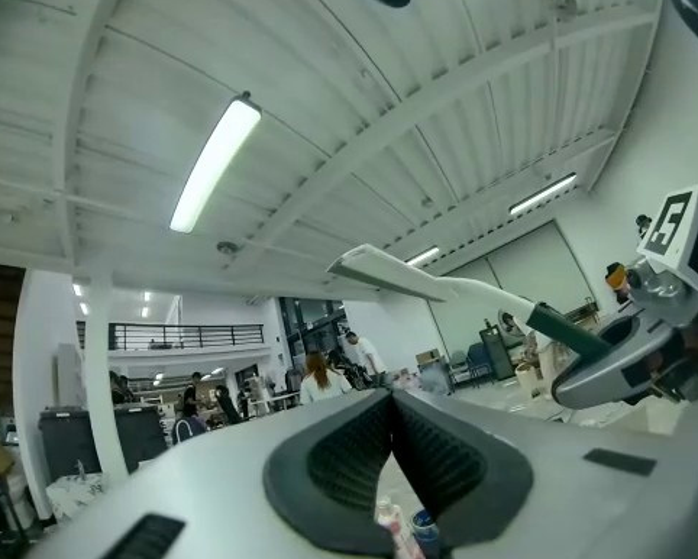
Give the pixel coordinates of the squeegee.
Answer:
[413, 277]

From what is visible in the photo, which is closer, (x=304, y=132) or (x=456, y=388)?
(x=304, y=132)

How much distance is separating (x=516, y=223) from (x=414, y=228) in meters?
2.487

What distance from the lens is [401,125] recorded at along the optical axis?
1.384 m

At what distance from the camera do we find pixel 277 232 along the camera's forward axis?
2.210 meters

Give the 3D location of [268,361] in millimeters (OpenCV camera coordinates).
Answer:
(-2052, 2020, 5296)

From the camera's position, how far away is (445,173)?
87.04 inches

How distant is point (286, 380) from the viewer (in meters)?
5.104

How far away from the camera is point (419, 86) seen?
125.5cm

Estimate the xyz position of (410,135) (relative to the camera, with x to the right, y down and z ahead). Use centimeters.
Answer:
(49.8, -128.1, 167.8)

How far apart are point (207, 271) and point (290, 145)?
2032 mm

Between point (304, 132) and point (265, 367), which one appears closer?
point (304, 132)

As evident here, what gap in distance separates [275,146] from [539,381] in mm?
3885

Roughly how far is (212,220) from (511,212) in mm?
3795

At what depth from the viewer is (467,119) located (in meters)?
1.559

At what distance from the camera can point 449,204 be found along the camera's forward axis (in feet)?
9.283

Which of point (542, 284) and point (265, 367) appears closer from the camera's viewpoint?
point (542, 284)

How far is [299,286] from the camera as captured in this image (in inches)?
147.51
